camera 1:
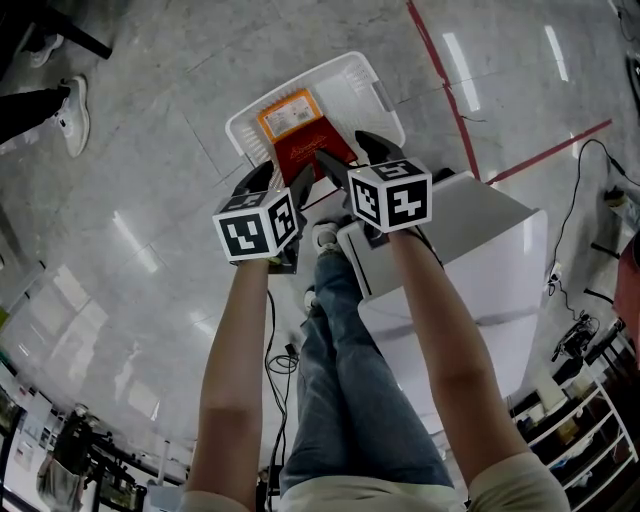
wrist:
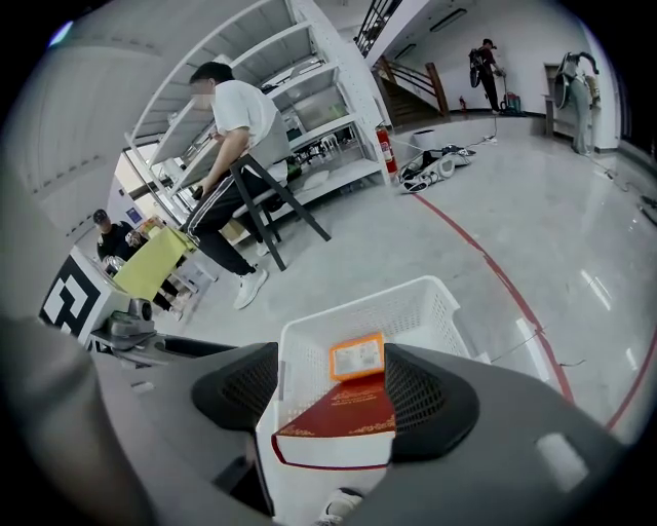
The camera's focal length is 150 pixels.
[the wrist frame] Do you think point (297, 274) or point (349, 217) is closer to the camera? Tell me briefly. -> Closer: point (297, 274)
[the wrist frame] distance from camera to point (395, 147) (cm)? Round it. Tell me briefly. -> Roughly 135 cm.
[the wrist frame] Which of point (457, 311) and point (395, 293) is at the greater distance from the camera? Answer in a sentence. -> The more distant is point (395, 293).
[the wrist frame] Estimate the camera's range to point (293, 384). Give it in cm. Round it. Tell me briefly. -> Estimated at 27 cm.
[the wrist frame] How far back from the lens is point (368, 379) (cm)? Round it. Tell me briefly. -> Maybe 32 cm.
